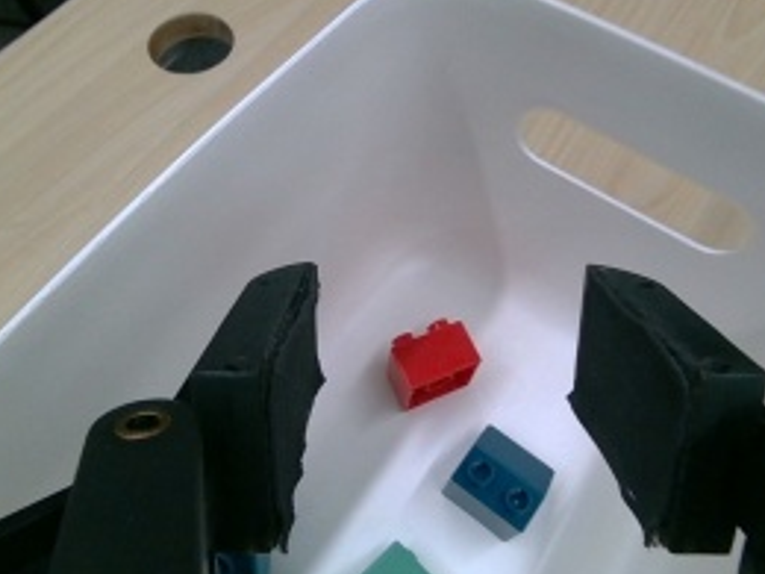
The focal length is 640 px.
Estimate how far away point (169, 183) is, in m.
0.150
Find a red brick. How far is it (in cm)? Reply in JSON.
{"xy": [433, 360], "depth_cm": 25.2}
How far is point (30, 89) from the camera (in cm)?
34.9
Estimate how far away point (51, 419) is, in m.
0.156
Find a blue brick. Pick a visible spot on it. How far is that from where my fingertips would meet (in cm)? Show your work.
Where the fingertips would meet: at (451, 327), depth ≈ 11.4 cm
Blue brick: at (498, 481), depth ≈ 23.3 cm
Ahead = object depth - fingertip depth = 23.3 - 11.4 = 11.9 cm
Right of the fingertips ≈ 2.7 cm
Down from the fingertips ≈ 6.4 cm
Straight-line distance = √(ahead² + right² + down²) = √(11.9² + 2.7² + 6.4²) = 13.8 cm
